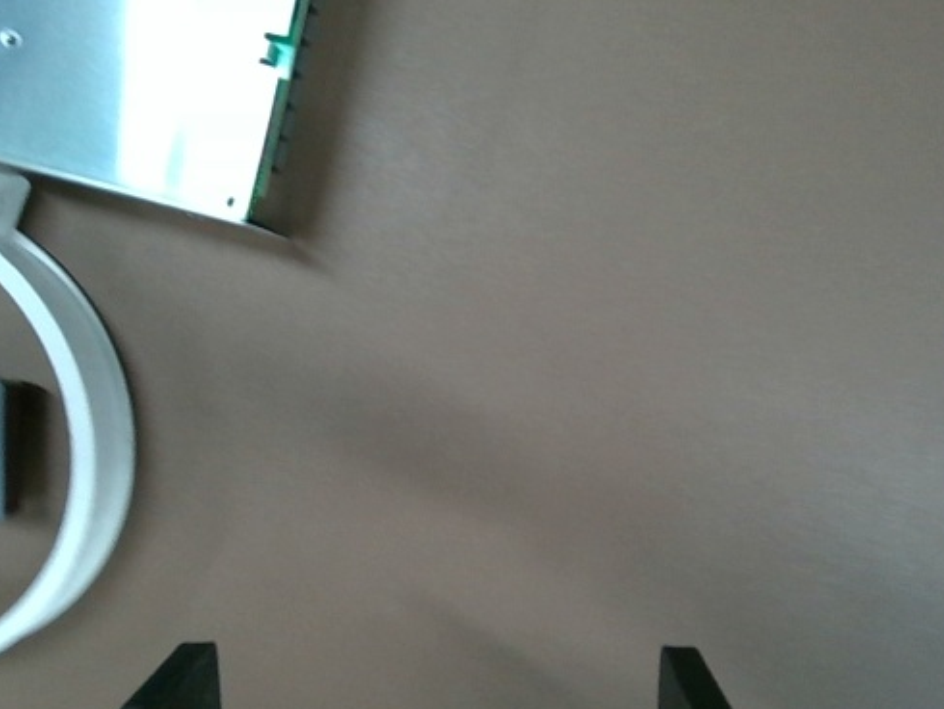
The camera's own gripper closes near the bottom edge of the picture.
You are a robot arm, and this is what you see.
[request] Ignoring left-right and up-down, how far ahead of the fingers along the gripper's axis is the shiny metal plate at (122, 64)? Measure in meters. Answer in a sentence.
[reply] Ignoring sideways offset, the shiny metal plate at (122, 64) is ahead of the fingertips along the tool axis by 0.056 meters.
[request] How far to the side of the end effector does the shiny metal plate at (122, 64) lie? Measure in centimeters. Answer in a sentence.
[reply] To be in line with the shiny metal plate at (122, 64), the fingertips should slide 9.2 centimeters to the left.
